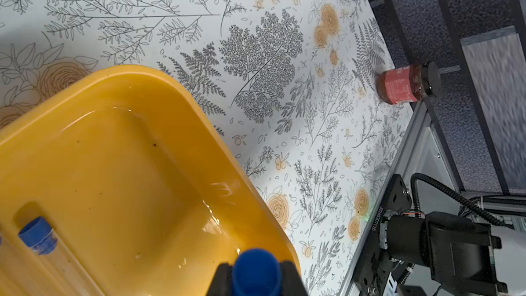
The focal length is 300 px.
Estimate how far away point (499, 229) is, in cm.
36.1
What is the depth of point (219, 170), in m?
0.24
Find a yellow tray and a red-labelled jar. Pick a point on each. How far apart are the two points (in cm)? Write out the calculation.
Yellow tray: pixel (116, 160), depth ≈ 23.3 cm
Red-labelled jar: pixel (410, 83), depth ≈ 47.1 cm
Difference in the image plane ≈ 36.5 cm
Depth difference = 47.1 - 23.3 = 23.8 cm
Straight-line distance = sqrt(difference in the image plane^2 + depth difference^2) = sqrt(36.5^2 + 23.8^2) = 43.6 cm
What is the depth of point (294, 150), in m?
0.37
